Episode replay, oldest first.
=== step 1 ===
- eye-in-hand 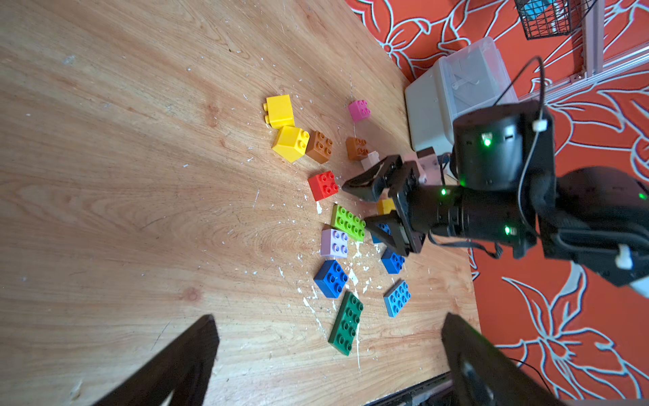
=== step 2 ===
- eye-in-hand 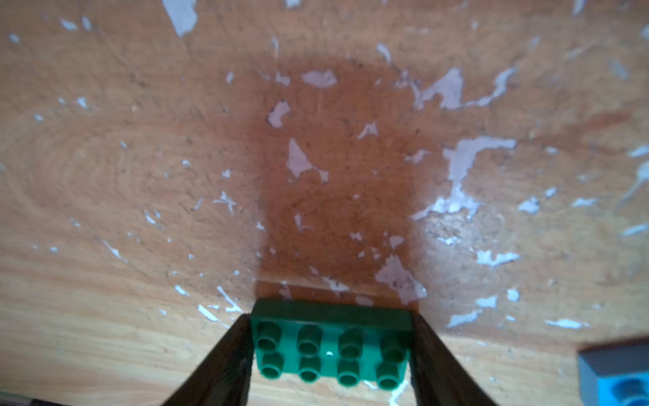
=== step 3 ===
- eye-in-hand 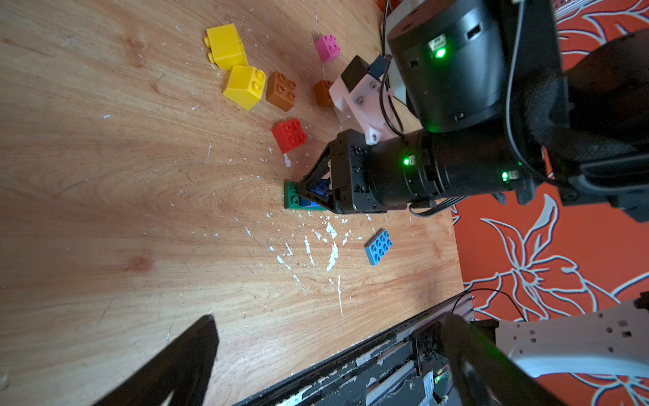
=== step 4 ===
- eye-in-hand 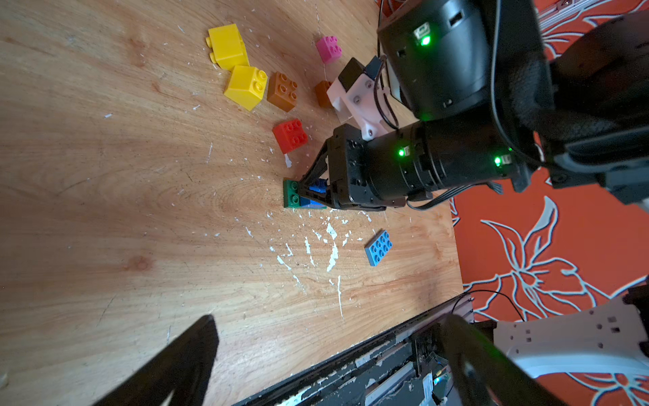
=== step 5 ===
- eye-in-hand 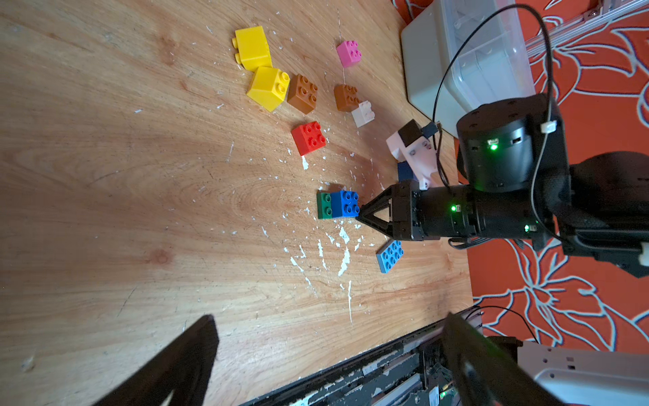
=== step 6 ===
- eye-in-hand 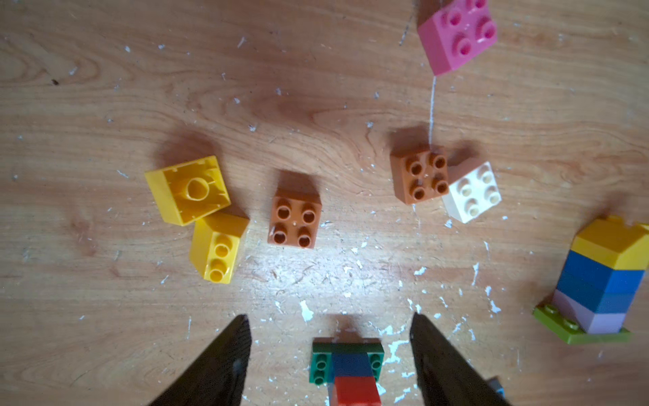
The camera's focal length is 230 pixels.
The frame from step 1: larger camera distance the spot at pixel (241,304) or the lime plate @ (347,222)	lime plate @ (347,222)
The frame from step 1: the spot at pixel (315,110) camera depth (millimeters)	363
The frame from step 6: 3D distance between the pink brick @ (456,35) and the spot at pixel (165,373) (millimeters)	317
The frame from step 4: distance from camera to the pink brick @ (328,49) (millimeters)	369
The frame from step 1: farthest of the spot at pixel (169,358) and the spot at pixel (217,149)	spot at pixel (217,149)
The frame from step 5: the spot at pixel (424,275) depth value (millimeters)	477
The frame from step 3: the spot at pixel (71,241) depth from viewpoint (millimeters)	151
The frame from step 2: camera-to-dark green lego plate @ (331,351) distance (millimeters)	92
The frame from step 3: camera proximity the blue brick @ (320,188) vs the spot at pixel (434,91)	spot at pixel (434,91)
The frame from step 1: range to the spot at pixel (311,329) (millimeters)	269
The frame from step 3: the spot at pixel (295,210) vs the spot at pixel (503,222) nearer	spot at pixel (295,210)
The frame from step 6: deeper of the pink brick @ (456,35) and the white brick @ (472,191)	white brick
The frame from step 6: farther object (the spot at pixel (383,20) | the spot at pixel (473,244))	spot at pixel (473,244)
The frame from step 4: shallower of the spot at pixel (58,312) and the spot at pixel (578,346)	spot at pixel (58,312)
